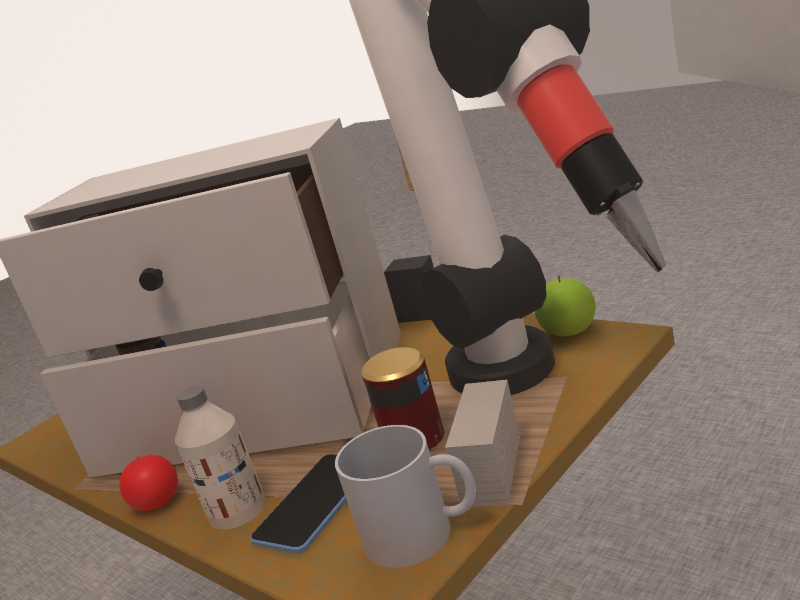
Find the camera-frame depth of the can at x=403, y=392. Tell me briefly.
Close to 88.4 cm.
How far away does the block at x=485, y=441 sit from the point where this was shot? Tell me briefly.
Approximately 77.8 cm.
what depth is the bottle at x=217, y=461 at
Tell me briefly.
Around 85.2 cm.
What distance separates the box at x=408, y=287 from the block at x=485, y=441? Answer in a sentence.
They're about 50.4 cm apart.
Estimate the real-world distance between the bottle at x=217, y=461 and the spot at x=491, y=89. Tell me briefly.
47.7 cm or so.
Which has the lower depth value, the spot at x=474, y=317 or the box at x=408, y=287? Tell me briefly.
Closer: the spot at x=474, y=317
